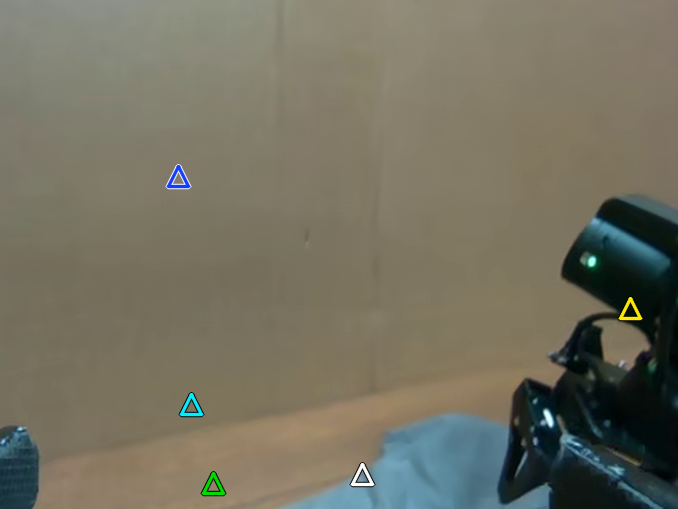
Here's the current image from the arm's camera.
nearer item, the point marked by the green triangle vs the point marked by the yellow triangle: point marked by the yellow triangle
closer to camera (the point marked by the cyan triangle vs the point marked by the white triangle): point marked by the white triangle
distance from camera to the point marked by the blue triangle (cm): 57.6
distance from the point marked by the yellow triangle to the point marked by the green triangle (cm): 40.5
